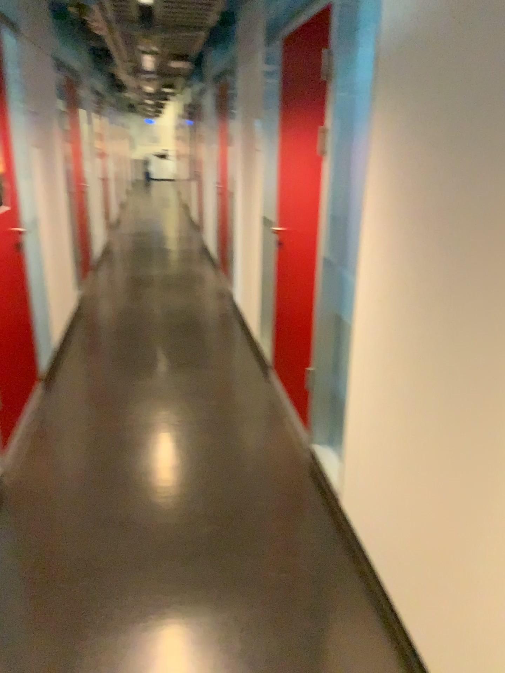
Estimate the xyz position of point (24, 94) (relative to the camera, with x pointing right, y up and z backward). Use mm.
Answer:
(-1280, 1318, -3115)

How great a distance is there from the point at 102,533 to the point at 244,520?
0.60 m

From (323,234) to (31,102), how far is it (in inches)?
81.7

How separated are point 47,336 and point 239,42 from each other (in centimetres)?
296

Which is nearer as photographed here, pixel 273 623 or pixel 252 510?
pixel 273 623

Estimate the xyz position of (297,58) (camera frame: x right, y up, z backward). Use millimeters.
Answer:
(248, 1472, -3008)

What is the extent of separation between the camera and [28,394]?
9.99 feet

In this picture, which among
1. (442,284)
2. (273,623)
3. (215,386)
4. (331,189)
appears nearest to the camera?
(442,284)

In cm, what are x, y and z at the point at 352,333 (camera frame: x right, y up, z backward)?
(41, -2, -222)

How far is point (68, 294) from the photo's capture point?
194 inches

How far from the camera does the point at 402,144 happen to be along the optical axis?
1.72 meters

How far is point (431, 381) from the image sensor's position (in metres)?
1.59

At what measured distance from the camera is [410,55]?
164 centimetres

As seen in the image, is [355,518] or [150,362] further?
[150,362]

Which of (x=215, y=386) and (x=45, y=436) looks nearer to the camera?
(x=45, y=436)

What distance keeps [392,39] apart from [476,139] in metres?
0.66

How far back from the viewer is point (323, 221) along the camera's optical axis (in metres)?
2.55

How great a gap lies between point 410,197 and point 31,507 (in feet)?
6.72

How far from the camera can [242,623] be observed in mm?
1884

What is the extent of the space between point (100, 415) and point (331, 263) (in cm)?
168

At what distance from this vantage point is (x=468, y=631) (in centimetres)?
144

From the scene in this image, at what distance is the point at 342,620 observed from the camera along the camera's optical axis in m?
1.90

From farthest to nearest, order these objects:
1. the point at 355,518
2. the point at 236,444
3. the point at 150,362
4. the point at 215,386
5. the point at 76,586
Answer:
the point at 150,362 > the point at 215,386 > the point at 236,444 > the point at 355,518 > the point at 76,586
